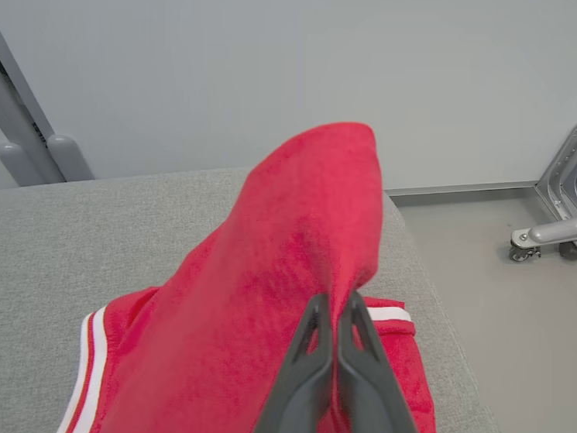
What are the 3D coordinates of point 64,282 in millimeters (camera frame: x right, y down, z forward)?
(-169, 51, 302)

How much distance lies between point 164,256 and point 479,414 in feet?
0.878

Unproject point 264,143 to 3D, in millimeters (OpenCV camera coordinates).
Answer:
(-40, -123, 688)

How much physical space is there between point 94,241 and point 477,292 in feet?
2.205

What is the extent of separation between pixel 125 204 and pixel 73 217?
4.4 cm

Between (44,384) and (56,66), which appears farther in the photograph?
(56,66)

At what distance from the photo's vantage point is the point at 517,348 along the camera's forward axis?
2.089ft

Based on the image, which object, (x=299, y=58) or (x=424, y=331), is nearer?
(x=424, y=331)

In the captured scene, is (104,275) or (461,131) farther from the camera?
(461,131)

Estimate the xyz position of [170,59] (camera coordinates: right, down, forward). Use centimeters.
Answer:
(-15.9, -21.1, 57.1)

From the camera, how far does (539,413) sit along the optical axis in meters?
0.555

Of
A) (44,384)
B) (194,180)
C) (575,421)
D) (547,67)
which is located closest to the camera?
(44,384)

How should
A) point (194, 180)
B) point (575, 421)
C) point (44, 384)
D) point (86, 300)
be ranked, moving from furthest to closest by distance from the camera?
1. point (575, 421)
2. point (194, 180)
3. point (86, 300)
4. point (44, 384)

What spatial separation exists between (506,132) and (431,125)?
17.2 centimetres

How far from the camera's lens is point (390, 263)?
32.7cm

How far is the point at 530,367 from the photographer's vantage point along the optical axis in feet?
1.999

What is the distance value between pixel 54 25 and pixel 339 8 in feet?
1.175

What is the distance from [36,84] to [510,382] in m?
0.855

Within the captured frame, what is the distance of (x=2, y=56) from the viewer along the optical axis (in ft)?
1.776

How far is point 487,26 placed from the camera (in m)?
0.583

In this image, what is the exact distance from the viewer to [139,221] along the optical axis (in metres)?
0.355

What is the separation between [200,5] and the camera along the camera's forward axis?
0.528 m

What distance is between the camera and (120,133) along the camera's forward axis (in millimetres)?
645
